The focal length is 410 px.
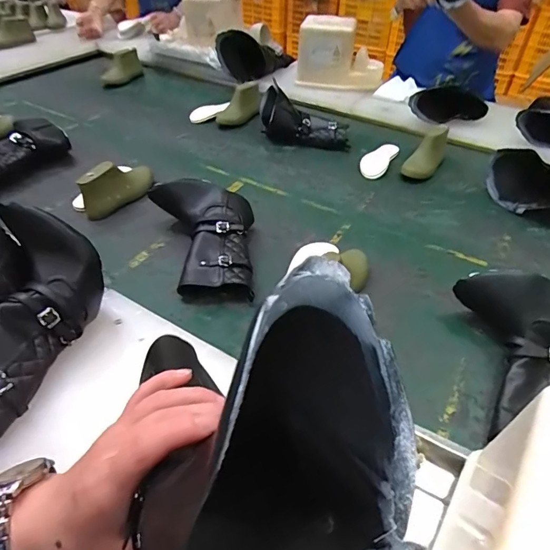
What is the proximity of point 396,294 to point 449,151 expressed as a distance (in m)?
0.521

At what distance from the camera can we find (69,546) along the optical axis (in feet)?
0.732

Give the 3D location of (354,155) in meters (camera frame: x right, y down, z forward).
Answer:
(0.197, -0.296, 1.026)

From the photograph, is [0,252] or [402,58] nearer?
[0,252]

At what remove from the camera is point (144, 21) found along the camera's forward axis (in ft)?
4.918

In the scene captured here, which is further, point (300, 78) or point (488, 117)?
point (300, 78)

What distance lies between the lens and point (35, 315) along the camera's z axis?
1.534 feet

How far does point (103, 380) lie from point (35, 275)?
155mm

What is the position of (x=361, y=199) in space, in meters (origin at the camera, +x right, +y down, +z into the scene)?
(0.184, -0.162, 0.884)

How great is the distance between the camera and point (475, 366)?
0.570m

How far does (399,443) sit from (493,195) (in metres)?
0.857

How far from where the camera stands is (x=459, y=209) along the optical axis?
0.861m

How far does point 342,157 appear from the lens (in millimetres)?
1028

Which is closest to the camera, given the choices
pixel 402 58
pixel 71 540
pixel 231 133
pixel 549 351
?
pixel 71 540

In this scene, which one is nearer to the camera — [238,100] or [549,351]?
[549,351]

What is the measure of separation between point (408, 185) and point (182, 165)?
1.879 ft

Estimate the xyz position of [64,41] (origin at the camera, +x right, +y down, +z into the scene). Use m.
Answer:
(-0.774, -0.857, 1.522)

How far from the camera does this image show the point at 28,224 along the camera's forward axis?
473 millimetres

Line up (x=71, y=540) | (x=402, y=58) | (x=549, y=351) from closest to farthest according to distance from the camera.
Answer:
(x=71, y=540)
(x=549, y=351)
(x=402, y=58)

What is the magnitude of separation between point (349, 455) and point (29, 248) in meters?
0.446

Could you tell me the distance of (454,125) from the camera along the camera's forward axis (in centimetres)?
102.1

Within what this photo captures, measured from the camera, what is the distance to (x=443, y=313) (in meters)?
0.636

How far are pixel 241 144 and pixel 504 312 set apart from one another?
2.459 ft
